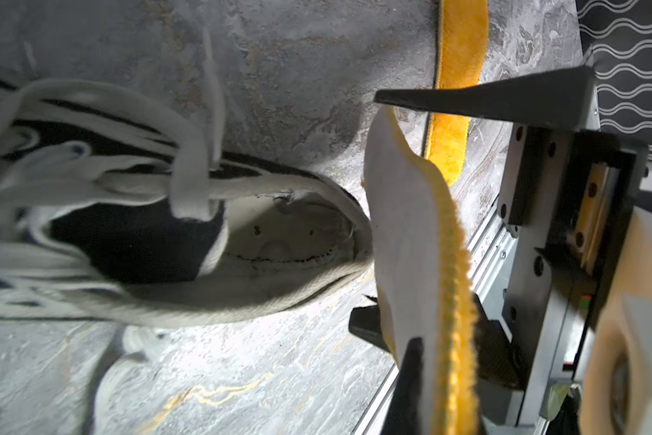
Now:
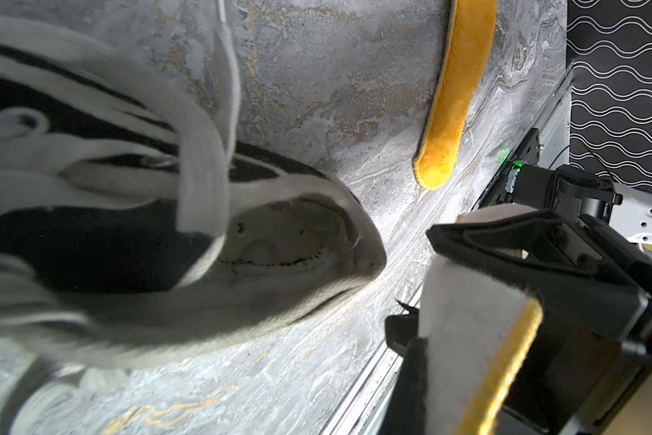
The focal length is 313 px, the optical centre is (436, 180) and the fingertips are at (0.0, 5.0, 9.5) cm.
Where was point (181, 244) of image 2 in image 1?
[195, 237]
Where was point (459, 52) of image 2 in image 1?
[453, 56]
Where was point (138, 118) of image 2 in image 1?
[153, 140]
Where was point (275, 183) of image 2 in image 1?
[257, 179]
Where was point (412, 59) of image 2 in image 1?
[405, 68]
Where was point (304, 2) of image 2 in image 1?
[295, 34]
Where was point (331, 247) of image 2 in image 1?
[339, 244]
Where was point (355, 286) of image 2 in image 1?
[352, 272]
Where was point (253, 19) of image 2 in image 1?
[253, 56]
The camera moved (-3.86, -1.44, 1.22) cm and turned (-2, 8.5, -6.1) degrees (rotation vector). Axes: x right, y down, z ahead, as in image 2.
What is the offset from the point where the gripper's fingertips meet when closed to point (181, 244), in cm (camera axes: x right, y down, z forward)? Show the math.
In image 1: (195, 237)
Lens distortion: small
Corrected for the turn = (195, 237) rotated by (2, -8.5, 6.1) degrees = (107, 201)
Parallax in x = 107 − 181 = -74 px
Pixels from centre = 107 − 436 = -329 px
Depth = (focal length × move right − pixels from centre × move ahead) / parallax = (313 × (-3.86) − (-329) × 1.22) / (-74) = (-1208.18 − (-401.38)) / (-74) = -806.8 / (-74) = 10.9 cm
Right of the camera = (x − centre x) × depth / focal length = (181 − 436) × 10.9 / 313 = -8.9 cm
Down from the camera = (y − centre y) × depth / focal length = (244 − 180) × 10.9 / 313 = 2.2 cm
From the fingertips = (right, down, depth) − fingertips = (-8.9, 2.2, 10.9) − (0.0, 5.0, 9.5) = (-8.9, -2.8, 1.4) cm
Between the fingers? no
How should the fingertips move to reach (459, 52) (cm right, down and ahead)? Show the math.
In image 1: (453, 56)
Lens distortion: small
Corrected for the turn = (453, 56) rotated by (2, -8.5, 6.1) degrees = (420, 43)
Parallax in x = 420 − 459 = -39 px
Pixels from centre = 420 − 436 = -16 px
Depth = (focal length × move right − pixels from centre × move ahead) / parallax = (313 × (-3.86) − (-16) × 1.22) / (-39) = (-1208.18 − (-19.52)) / (-39) = -1188.66 / (-39) = 30.5 cm
Right of the camera ≈ 2.3 cm
Down from the camera ≈ -11.7 cm
From the fingertips = (right, down, depth) − fingertips = (2.3, -11.7, 30.5) − (0.0, 5.0, 9.5) = (2.3, -16.7, 21.0) cm
Between the fingers? no
